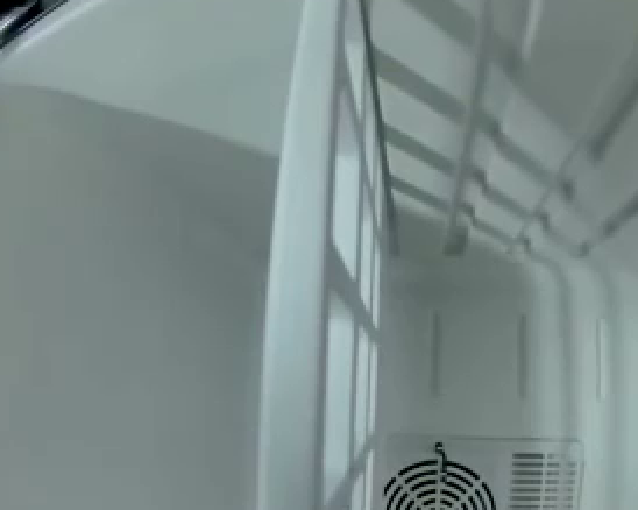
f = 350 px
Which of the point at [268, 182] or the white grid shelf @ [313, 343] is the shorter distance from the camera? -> It looks like the white grid shelf @ [313, 343] is nearer.
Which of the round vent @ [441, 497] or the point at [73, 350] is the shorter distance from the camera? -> It looks like the point at [73, 350] is nearer.
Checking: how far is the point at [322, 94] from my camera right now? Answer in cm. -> The camera is 6.7 centimeters from the point at [322, 94].
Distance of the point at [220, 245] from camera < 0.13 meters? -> nope
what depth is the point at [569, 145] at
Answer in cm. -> 12.9 centimeters.
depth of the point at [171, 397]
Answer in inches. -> Approximately 6.4 inches.
